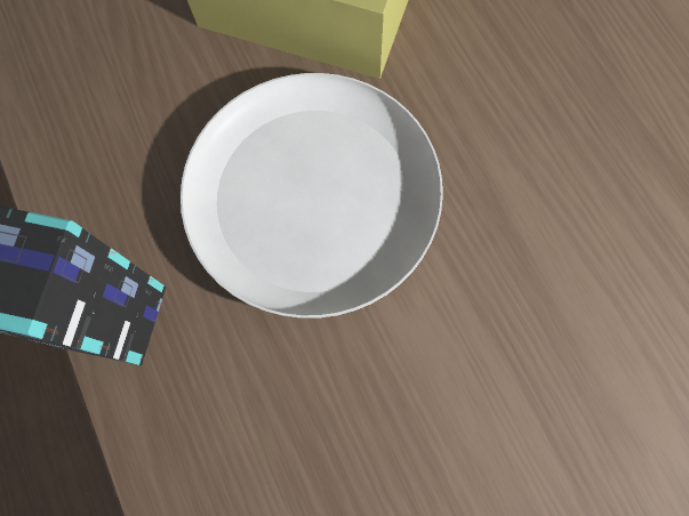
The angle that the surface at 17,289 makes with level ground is 0°.
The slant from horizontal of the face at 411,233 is 23°.
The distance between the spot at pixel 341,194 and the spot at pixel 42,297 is 0.190 m.
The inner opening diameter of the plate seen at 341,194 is 0.156 m.
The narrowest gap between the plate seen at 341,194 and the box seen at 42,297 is 0.026 m.
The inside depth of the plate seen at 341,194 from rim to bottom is 0.016 m.
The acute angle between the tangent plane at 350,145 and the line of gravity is 90°.
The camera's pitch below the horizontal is 75°.
